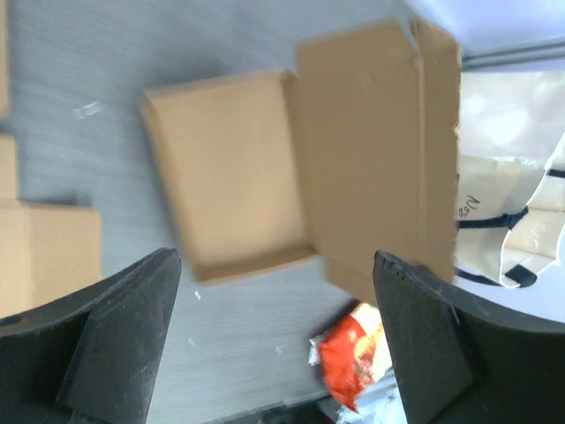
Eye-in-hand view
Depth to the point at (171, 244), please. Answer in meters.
0.397 meters

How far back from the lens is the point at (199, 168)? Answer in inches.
13.8 inches

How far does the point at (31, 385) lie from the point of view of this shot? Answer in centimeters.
6.1 centimeters

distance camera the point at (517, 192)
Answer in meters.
0.422 meters

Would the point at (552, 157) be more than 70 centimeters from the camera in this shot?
No

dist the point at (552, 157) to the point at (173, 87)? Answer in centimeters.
43.5 centimeters

